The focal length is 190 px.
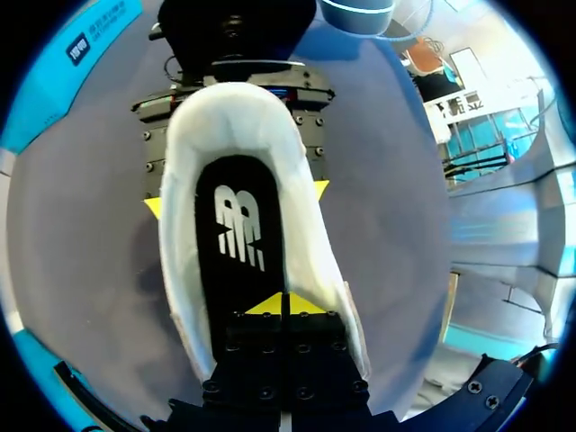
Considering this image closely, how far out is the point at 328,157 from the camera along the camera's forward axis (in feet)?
0.613

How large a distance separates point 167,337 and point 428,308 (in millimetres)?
355

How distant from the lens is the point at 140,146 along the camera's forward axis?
139mm

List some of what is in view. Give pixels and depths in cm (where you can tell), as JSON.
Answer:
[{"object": "white collar", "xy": [181, 271]}, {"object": "black insole", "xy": [238, 226], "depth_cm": 12.2}]

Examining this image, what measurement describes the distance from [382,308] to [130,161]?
322 millimetres

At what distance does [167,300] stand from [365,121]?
0.296 m

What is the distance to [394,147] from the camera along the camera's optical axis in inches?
8.48

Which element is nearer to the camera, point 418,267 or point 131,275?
point 131,275

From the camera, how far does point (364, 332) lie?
0.183 metres

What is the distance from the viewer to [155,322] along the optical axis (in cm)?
13.0

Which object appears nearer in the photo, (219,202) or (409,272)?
(219,202)

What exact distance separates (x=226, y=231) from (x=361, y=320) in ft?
0.577

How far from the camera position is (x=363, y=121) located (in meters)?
0.205

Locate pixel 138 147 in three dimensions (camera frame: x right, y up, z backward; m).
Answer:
(-0.150, 0.074, -0.138)

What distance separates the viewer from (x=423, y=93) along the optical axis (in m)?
1.319

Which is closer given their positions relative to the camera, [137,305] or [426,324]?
[137,305]

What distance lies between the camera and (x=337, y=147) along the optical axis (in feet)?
0.626

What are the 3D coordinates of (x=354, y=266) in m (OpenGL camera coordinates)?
(0.070, -0.048, -0.184)
